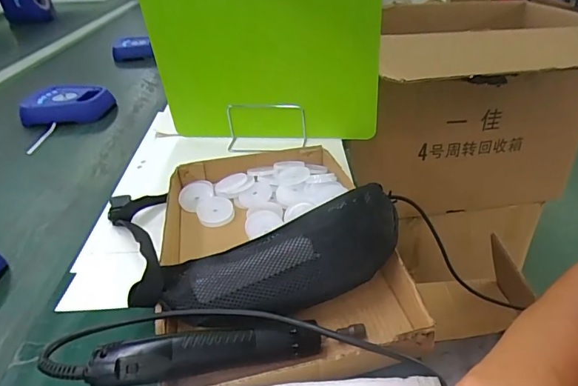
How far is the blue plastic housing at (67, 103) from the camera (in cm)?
97.3
